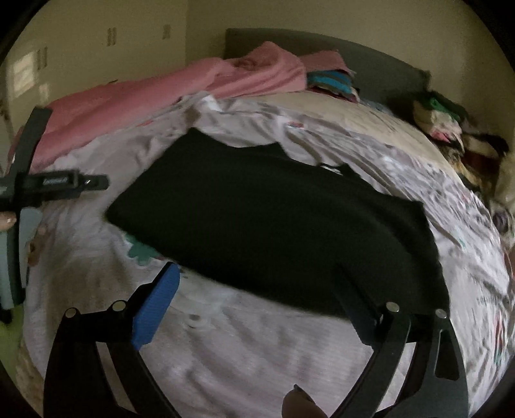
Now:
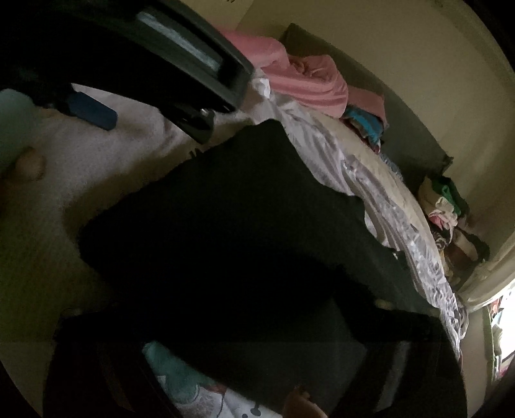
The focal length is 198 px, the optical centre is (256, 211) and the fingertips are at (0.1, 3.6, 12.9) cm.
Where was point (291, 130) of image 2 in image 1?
[223, 125]
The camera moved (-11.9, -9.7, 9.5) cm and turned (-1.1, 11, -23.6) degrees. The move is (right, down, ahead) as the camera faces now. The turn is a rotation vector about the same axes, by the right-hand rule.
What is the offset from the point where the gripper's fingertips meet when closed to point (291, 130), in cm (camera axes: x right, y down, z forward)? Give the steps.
In image 1: (223, 125)
Lens distortion: small
With the camera's turn undone = (223, 125) rotated by (1.1, -11, 23.6) degrees = (223, 103)
Disparity in x = 223 − 291 = -68 px
Pixels from centre = 223 − 256 = -33 px
Depth = (focal length × move right − pixels from centre × move ahead) ÷ disparity = (198 × (-11.9) − (-33) × 9.5) ÷ (-68) = (-2356.2 − (-313.5)) ÷ (-68) = -2042.7 ÷ (-68) = 30.0 cm
Right of the camera ≈ 5.8 cm
Down from the camera ≈ -13.2 cm
Offset = (right, down, depth) − fingertips = (5.8, -13.2, 30.0) − (0.1, 3.6, 12.9) = (5.7, -16.8, 17.1) cm
If I closed now, would that point be between the fingertips? no
